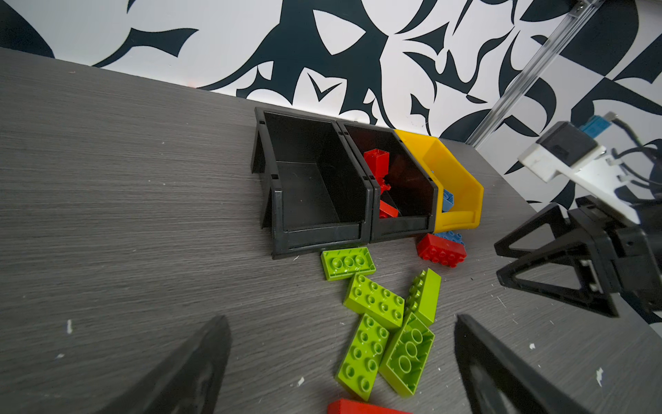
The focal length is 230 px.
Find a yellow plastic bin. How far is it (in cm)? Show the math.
Pixel: (451, 177)
Edge pixels: (430, 136), (466, 228)
Size in pixels = √((466 − 430)² + (228 − 136)²) = 99 px
True size ≈ 18.6 cm
Distance = focal length × true size / size in pixels = 230 × 18.6 / 99 = 43.2 cm
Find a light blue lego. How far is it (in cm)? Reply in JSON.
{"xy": [451, 236], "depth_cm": 38.9}
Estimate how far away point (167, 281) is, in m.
0.213
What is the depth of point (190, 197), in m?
0.278
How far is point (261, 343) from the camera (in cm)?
20.8
